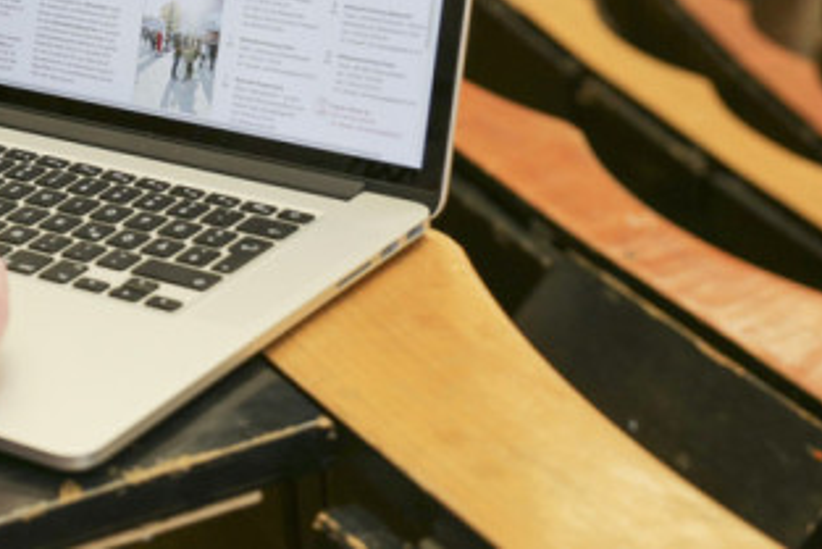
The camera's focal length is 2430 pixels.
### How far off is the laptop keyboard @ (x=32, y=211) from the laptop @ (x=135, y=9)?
12.2cm

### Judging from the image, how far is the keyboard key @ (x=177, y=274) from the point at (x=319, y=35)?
14.6cm

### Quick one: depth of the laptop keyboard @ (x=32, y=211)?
109.8cm

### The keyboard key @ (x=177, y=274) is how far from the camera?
103.4cm

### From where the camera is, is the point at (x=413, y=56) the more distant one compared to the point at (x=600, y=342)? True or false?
false

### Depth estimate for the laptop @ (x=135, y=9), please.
116.5cm

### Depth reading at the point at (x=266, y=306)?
101.0cm

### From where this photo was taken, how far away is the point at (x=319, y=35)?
111.7cm

